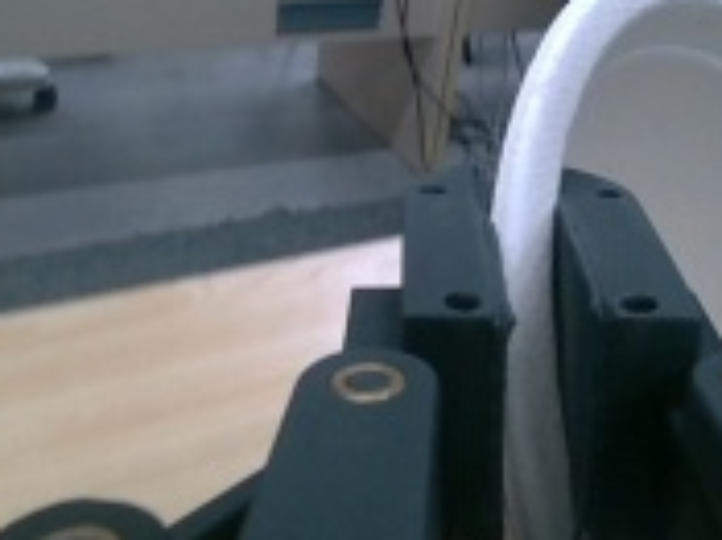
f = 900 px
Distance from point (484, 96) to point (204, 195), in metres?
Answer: 0.87 m
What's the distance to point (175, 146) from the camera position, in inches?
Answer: 77 in
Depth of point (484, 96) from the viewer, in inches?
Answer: 91 in
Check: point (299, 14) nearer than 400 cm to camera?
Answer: Yes
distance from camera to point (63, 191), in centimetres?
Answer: 173 cm
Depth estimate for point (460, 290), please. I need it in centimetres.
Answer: 8 cm
